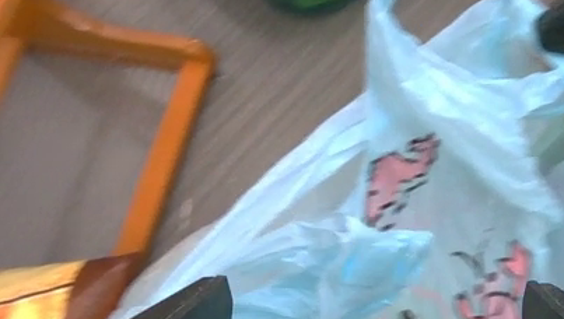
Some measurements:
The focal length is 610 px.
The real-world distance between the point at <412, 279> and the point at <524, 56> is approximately 11.6 cm.
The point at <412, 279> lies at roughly 28.3 cm from the camera.
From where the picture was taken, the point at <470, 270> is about 29.2 cm away.
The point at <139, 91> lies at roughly 50.7 cm from the camera.
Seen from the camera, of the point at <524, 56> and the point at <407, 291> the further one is the point at <407, 291>.
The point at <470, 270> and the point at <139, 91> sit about 31.5 cm from each other.
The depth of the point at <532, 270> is 30.0 cm.
